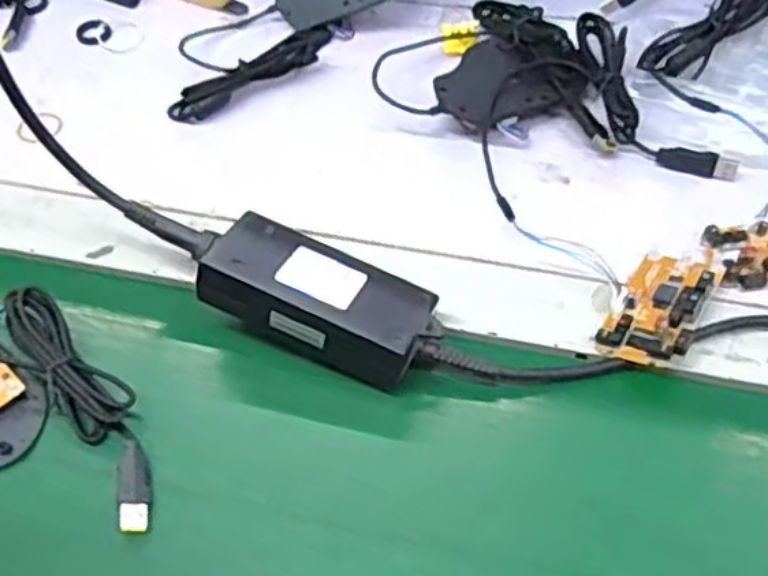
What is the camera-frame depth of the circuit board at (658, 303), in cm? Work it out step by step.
Edges: (703, 254), (649, 365)
Actual size across the view ≈ 6.5 cm
Size in pixels = sqrt((703 - 649)^2 + (365 - 254)^2) = 123 px
Focal length ≈ 850 px
Depth = focal length * actual size / size in pixels = 850 * 6.5 / 123 = 44.9 cm
